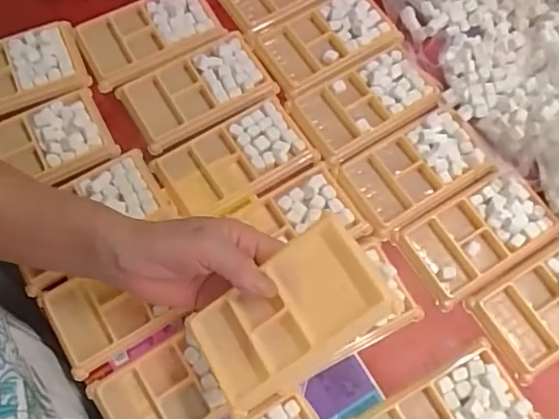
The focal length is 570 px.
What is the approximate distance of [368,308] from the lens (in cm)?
36.4

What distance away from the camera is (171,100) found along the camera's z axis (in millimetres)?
551

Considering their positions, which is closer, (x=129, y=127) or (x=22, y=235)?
(x=22, y=235)

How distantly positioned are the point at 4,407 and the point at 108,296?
0.515 feet

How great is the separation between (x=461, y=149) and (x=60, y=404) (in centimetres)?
41.6

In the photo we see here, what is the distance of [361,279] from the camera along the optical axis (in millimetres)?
372

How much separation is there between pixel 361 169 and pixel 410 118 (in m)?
0.069

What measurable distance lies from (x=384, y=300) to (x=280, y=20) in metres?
0.346

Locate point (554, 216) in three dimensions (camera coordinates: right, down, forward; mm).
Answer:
(248, 6, 513)

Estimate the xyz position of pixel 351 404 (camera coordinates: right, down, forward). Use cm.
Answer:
(5.8, 15.7, 45.7)

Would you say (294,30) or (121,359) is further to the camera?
(294,30)

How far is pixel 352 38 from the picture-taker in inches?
22.94

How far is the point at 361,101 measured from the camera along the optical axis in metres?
0.554

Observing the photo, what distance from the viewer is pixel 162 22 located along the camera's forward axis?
57.8 centimetres

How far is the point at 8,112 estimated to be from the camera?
53.7 cm

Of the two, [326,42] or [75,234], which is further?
[326,42]

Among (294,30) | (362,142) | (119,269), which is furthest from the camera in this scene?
(294,30)

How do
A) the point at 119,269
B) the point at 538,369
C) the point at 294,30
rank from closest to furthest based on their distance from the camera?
the point at 119,269 < the point at 538,369 < the point at 294,30

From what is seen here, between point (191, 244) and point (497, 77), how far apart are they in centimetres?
36.0

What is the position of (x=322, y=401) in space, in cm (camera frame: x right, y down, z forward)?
(3.4, 15.5, 45.9)

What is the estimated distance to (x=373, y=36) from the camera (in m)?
0.584

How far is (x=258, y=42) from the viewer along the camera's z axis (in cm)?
57.7

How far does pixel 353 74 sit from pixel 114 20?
0.821 ft
